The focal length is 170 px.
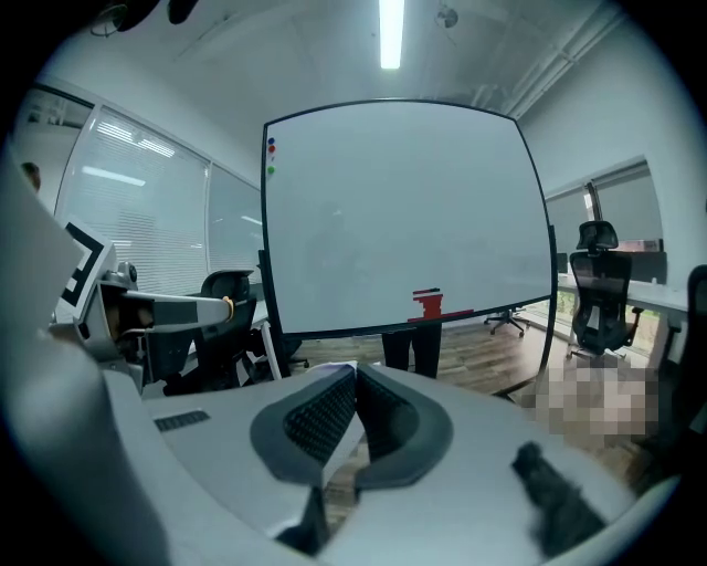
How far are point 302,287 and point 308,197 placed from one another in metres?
0.315

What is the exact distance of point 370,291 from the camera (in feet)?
1.773

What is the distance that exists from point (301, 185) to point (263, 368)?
1976 millimetres

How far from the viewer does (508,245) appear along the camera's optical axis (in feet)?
1.614

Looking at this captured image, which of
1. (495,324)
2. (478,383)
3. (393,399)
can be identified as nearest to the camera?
(393,399)

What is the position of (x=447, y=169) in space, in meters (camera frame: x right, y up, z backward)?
(0.325, 0.403, -0.484)

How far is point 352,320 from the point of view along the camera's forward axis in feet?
1.816

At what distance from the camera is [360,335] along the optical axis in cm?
55.6

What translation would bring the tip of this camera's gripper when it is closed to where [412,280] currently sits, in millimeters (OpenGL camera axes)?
(190, 61, -422)

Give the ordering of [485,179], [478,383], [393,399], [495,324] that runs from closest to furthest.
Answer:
[393,399] < [485,179] < [478,383] < [495,324]

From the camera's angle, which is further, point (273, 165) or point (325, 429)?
point (273, 165)

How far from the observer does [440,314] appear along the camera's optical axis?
1.750 ft

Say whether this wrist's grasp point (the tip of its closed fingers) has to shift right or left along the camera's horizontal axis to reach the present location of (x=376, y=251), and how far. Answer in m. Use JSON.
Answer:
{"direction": "right", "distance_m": 0.070}

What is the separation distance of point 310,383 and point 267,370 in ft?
6.940

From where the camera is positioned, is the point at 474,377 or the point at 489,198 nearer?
the point at 489,198

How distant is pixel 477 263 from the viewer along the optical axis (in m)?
0.508

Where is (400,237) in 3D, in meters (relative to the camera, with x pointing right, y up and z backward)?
(0.141, 0.147, -0.518)

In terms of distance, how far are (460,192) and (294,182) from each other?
0.588m

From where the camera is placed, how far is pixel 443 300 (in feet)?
1.732

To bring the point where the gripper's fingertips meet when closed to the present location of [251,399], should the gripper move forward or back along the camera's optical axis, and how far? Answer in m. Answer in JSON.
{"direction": "back", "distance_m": 0.054}

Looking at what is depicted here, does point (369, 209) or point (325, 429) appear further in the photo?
point (369, 209)

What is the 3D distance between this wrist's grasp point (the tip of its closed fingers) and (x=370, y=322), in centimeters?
45.4

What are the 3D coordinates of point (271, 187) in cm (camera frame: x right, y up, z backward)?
(-31.7, 35.4, -53.1)

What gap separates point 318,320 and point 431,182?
2.013 ft

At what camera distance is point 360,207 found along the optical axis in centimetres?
51.8

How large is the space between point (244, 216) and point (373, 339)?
255.6cm

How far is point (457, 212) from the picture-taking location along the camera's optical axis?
1.631ft
